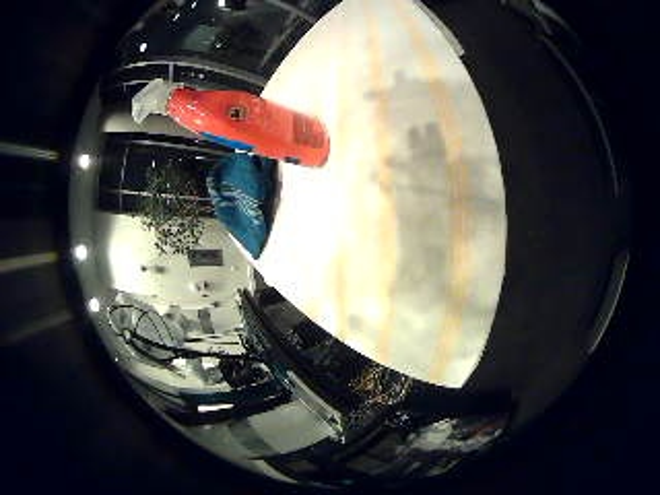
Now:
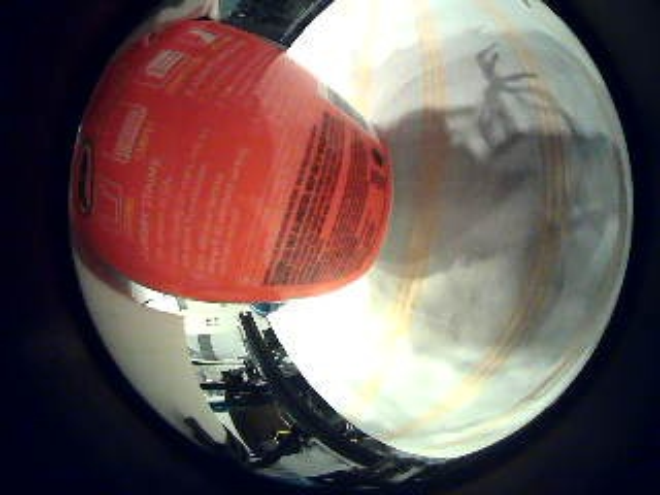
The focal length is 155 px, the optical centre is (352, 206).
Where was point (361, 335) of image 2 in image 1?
[303, 187]
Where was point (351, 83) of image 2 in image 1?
[299, 102]
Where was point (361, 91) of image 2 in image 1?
[302, 105]
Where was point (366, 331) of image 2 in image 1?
[304, 183]
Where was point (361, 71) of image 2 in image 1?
[302, 96]
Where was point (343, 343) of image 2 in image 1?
[298, 204]
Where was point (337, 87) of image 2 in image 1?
[294, 105]
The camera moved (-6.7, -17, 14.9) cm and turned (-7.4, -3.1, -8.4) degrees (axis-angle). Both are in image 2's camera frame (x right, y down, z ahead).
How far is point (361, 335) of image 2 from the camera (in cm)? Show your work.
Match in image 1: (303, 187)
Lens distortion: too large to triangulate
Depth by eye ≈ 9.5 cm
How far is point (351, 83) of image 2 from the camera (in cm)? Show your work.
Match in image 1: (299, 102)
Lens distortion: too large to triangulate
Depth by eye ≈ 12.7 cm
